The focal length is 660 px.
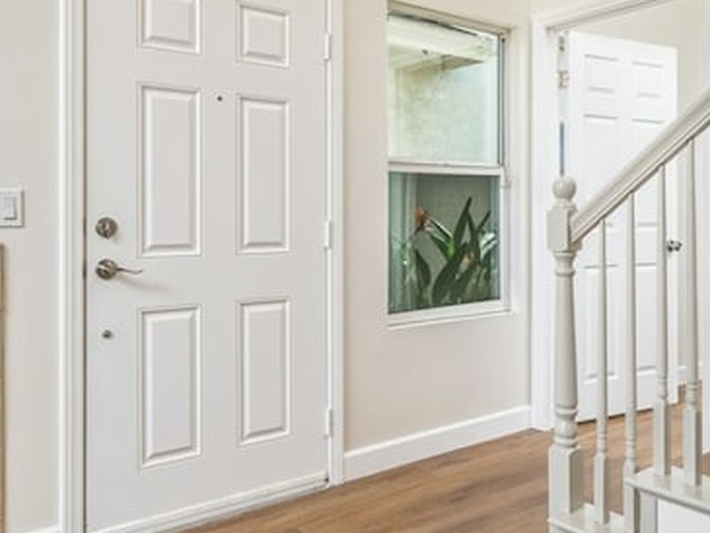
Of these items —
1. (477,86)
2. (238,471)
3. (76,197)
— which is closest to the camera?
(76,197)

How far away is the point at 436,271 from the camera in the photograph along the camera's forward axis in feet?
10.5

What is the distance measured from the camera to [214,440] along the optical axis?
2521mm

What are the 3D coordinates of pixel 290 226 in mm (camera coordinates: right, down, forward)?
(-253, -165, 2650)

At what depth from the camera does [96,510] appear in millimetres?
2303

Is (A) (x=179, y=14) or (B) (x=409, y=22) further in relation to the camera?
(B) (x=409, y=22)

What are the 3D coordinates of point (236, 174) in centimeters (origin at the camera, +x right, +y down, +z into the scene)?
(-44, -35, 250)

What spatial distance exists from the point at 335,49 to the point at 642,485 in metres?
1.94

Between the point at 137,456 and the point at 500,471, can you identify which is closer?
the point at 137,456

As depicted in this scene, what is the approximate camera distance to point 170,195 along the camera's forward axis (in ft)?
7.76

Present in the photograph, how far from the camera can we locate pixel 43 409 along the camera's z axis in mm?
2203

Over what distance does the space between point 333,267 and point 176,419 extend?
84 cm

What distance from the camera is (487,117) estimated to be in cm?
331

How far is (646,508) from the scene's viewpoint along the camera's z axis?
5.82 feet

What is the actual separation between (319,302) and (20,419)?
1.12 metres

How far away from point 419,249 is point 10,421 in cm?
179

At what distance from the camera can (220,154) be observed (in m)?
2.45

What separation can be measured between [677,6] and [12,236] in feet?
11.6

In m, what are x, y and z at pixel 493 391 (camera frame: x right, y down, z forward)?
(0.70, 0.63, 3.33)

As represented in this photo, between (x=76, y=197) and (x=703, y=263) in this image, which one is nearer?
(x=76, y=197)

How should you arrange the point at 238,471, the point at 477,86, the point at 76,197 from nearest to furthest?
the point at 76,197
the point at 238,471
the point at 477,86

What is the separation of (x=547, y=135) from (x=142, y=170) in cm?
204

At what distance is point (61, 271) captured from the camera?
2.19m
